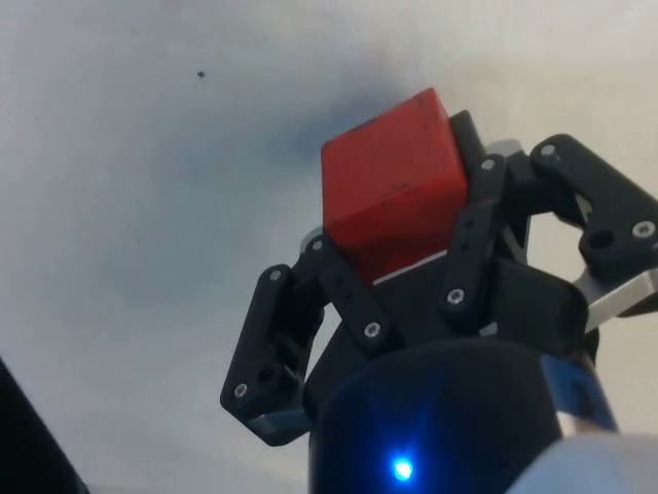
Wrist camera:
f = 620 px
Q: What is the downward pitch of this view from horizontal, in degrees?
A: 46
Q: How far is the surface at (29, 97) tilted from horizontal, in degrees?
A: 0
